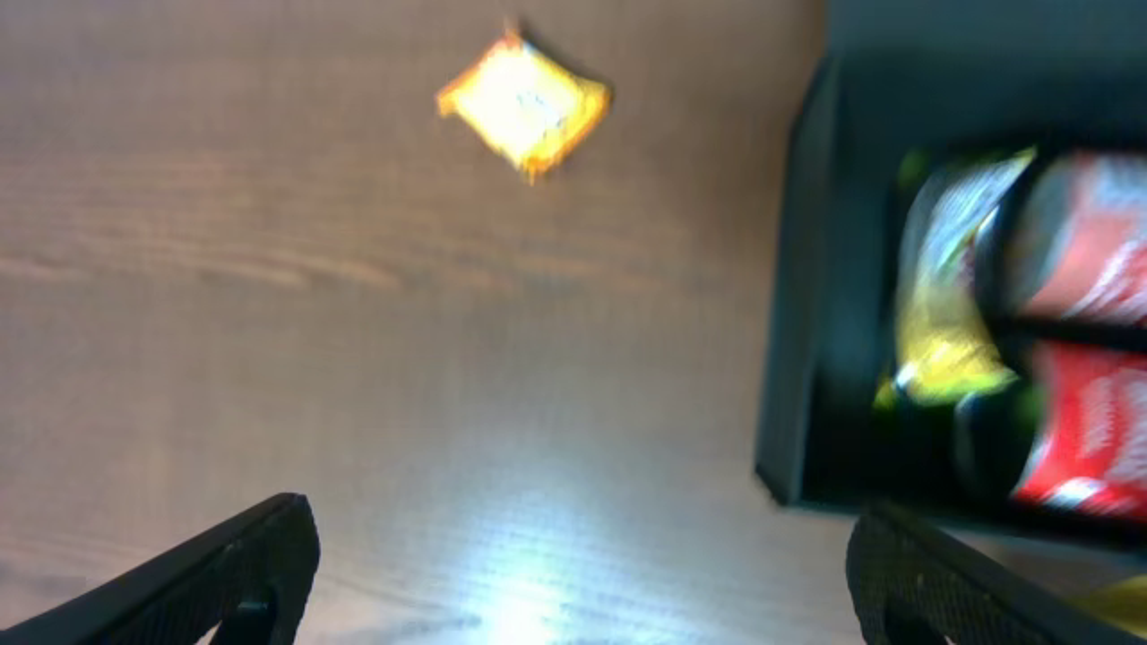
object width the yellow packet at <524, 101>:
6.8 centimetres.
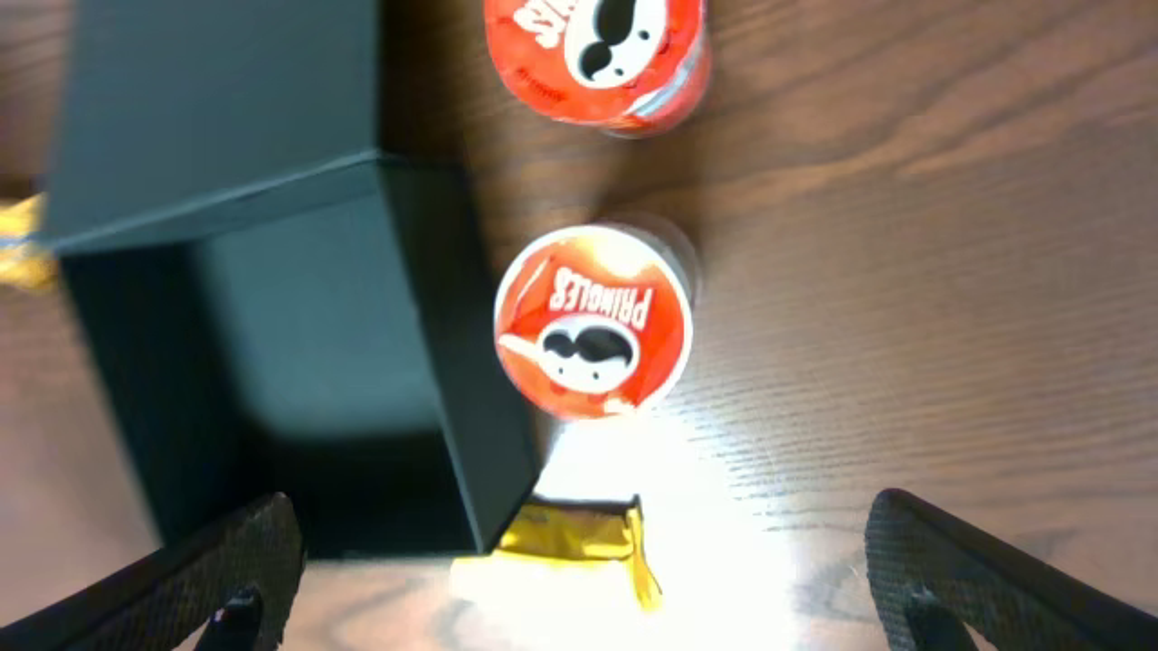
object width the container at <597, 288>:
7.0 centimetres.
